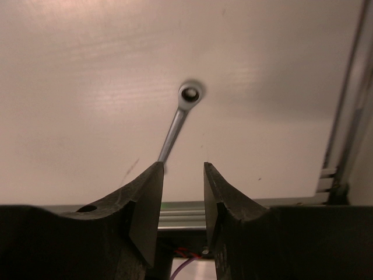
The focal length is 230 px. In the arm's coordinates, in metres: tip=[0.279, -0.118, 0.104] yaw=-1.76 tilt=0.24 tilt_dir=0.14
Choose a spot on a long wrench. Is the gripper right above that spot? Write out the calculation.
Long wrench: pixel (176, 122)
Where the gripper would land: (193, 104)
Offset right in the picture ≈ -0.018 m
Offset up in the picture ≈ -0.024 m
Picture right, in the arm's axes = (cos(yaw), sin(yaw)) = (cos(-1.76), sin(-1.76)) = (-0.188, -0.982)
Picture up, in the arm's axes = (-sin(yaw), cos(yaw)) = (0.982, -0.188)
Move = offset right · picture right + offset up · picture up = -0.018 · (-0.188, -0.982) + (-0.024) · (0.982, -0.188) = (-0.020, 0.022) m
New position = tip + move = (0.279, -0.118) + (-0.020, 0.022) = (0.259, -0.096) m
Length of the move = √((-0.020)² + 0.022²) = 0.030 m
Lined up (within 0.02 m)? 0.030 ≥ 0.02, so no
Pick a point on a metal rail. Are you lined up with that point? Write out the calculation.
Metal rail: pixel (349, 111)
Where the gripper would land: (193, 104)
Offset right in the picture ≈ 0.151 m
Offset up in the picture ≈ -0.006 m
Picture right, in the arm's axes = (cos(yaw), sin(yaw)) = (cos(-1.76), sin(-1.76)) = (-0.188, -0.982)
Picture up, in the arm's axes = (-sin(yaw), cos(yaw)) = (0.982, -0.188)
Move = offset right · picture right + offset up · picture up = 0.151 · (-0.188, -0.982) + (-0.006) · (0.982, -0.188) = (-0.034, -0.147) m
New position = tip + move = (0.279, -0.118) + (-0.034, -0.147) = (0.245, -0.265) m
Length of the move = √((-0.034)² + (-0.147)²) = 0.151 m
Lined up (within 0.02 m)? 0.151 ≥ 0.02, so no
